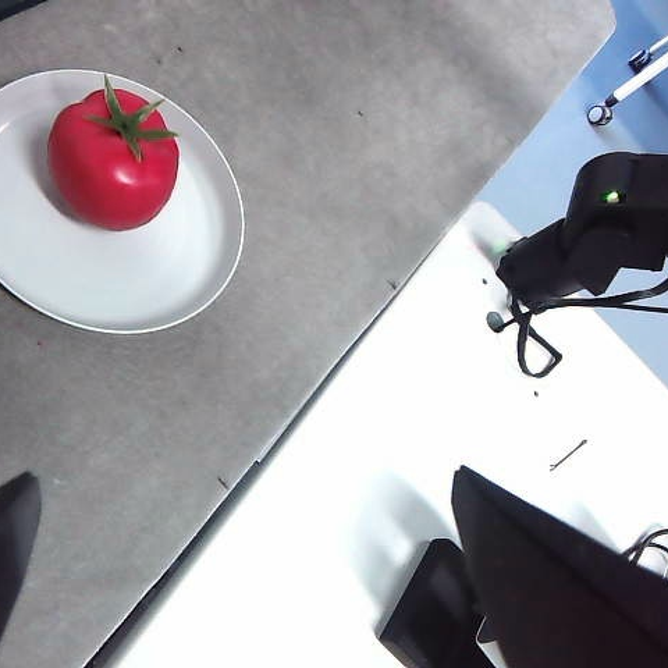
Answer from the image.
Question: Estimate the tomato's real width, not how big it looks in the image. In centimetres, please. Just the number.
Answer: 7.5

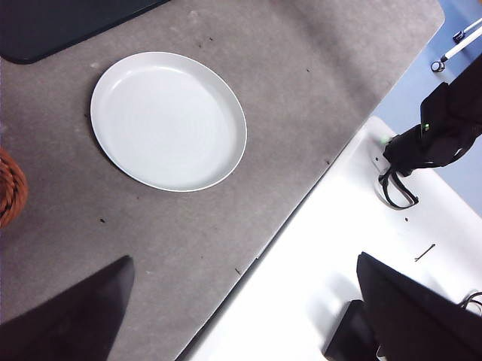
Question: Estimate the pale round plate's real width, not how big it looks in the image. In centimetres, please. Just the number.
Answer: 18.7

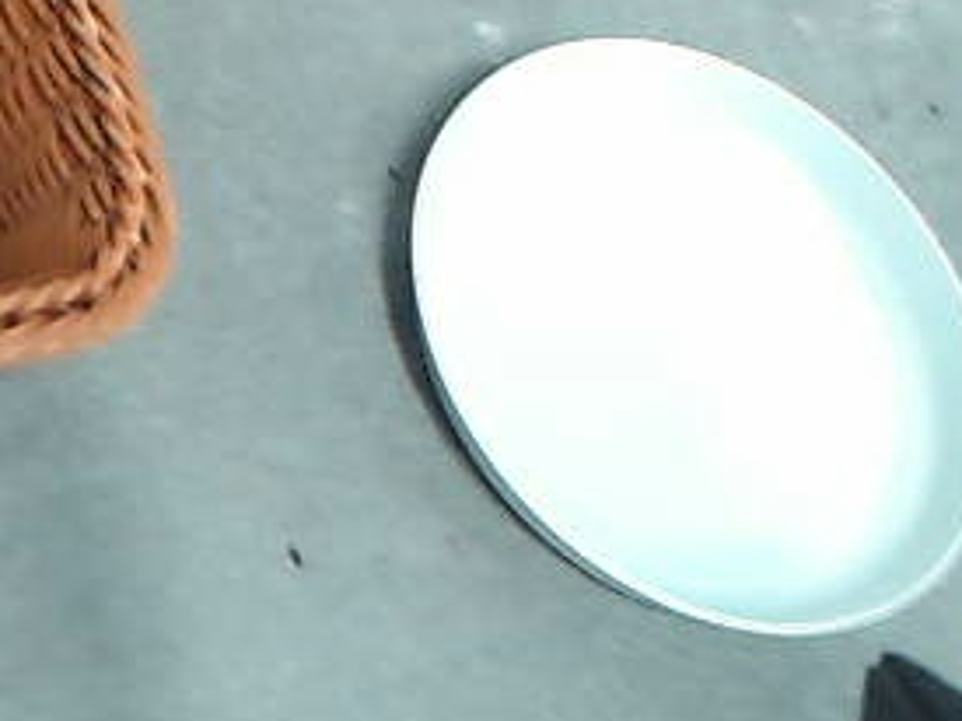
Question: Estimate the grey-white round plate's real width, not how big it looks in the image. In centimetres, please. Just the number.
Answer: 19.0

